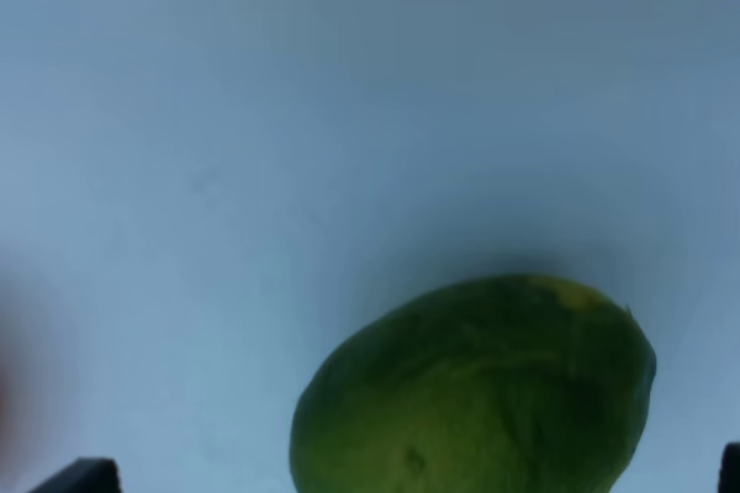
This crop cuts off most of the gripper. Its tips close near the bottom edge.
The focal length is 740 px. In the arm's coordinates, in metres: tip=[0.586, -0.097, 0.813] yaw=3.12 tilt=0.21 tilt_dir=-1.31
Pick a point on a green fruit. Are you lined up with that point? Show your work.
Green fruit: pixel (459, 434)
Where the gripper would land: (422, 444)
Offset right in the image ≈ 0.007 m
Offset up in the image ≈ 0.001 m
Image right, in the arm's axes = (cos(yaw), sin(yaw)) = (cos(3.12), sin(3.12)) = (-1.000, 0.022)
Image up, in the arm's axes = (-sin(yaw), cos(yaw)) = (-0.022, -1.000)
Move = offset right · image right + offset up · image up = 0.007 · (-1.000, 0.022) + 0.001 · (-0.022, -1.000) = (-0.007, -0.001) m
Target = tip + move = (0.586, -0.097) + (-0.007, -0.001) = (0.579, -0.098) m
Distance to move = √((-0.007)² + (-0.001)²) = 0.007 m
Lined up (within 0.02 m)? 0.007 < 0.02, so yes
